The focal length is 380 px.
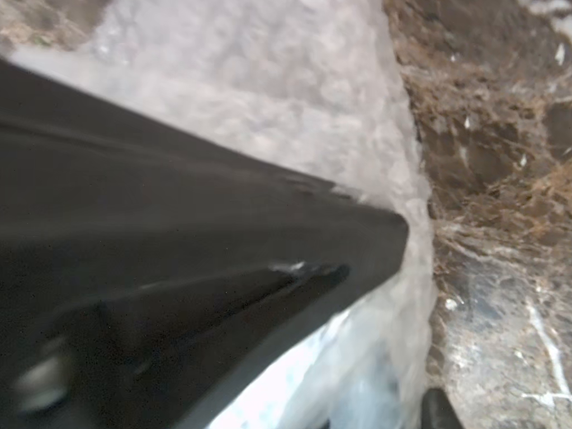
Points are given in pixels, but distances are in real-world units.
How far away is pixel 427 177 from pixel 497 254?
0.036 meters

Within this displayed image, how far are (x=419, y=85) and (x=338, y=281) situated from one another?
76mm

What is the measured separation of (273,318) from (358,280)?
0.065 ft

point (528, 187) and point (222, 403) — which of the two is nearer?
point (222, 403)

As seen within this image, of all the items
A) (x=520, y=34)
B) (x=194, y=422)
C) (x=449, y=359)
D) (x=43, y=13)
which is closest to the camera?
(x=194, y=422)

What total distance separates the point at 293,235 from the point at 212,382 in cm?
3.3

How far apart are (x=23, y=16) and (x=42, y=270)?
0.207 metres

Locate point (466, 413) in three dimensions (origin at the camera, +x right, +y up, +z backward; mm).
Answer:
(70, -73, -137)

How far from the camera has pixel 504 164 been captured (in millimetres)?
113

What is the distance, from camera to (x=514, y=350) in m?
0.123

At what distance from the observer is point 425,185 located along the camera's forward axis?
0.127m

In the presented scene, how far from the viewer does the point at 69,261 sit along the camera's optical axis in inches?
1.81

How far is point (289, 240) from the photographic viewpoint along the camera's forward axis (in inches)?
2.55

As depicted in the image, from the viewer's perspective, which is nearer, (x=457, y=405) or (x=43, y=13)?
(x=457, y=405)

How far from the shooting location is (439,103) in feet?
0.392

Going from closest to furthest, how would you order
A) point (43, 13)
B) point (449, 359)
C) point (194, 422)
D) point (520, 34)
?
point (194, 422) < point (520, 34) < point (449, 359) < point (43, 13)

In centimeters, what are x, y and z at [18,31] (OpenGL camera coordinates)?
(-12.2, 8.1, -20.8)

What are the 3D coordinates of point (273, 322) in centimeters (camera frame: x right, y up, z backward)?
(-0.2, -2.1, -8.1)

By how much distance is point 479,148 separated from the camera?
0.380ft

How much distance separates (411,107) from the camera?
0.406 feet

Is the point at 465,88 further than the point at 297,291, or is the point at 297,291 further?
the point at 465,88

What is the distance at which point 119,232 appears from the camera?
4.8 cm
